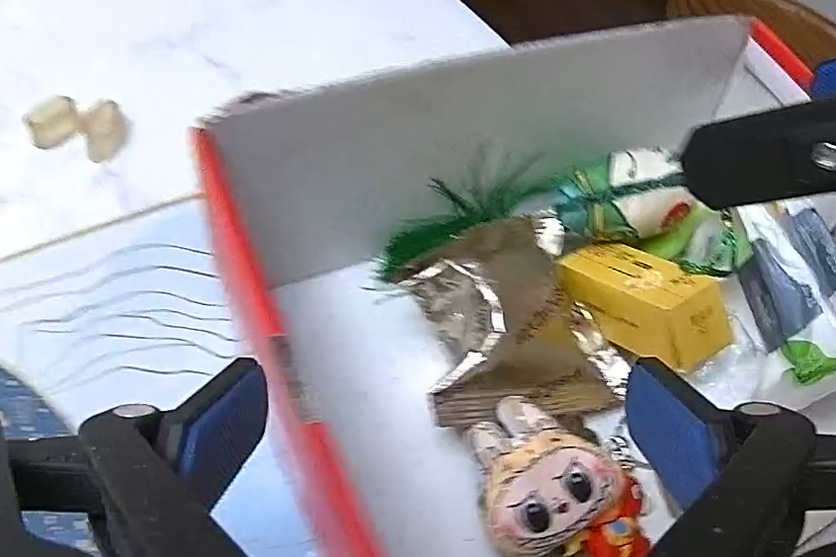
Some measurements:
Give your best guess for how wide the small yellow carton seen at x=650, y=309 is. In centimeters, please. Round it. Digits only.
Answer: 4
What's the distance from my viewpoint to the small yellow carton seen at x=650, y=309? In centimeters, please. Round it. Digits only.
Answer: 29
